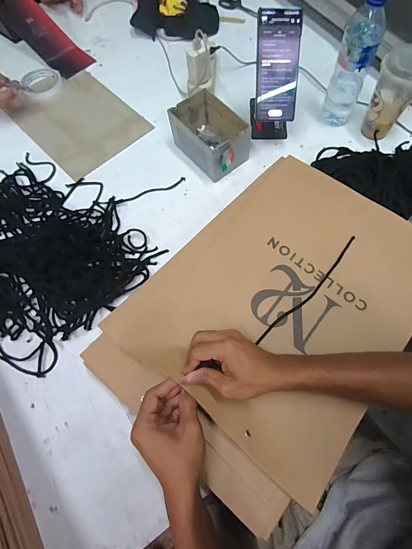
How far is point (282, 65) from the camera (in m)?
0.511
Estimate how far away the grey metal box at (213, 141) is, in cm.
57.9
